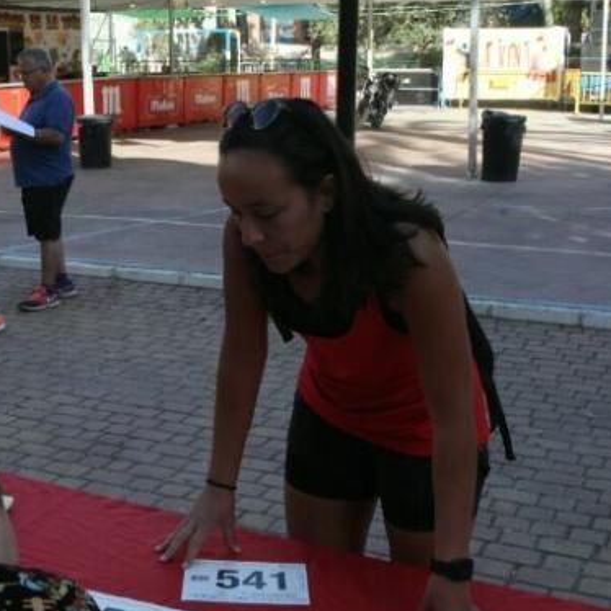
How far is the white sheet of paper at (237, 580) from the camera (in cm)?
232.4
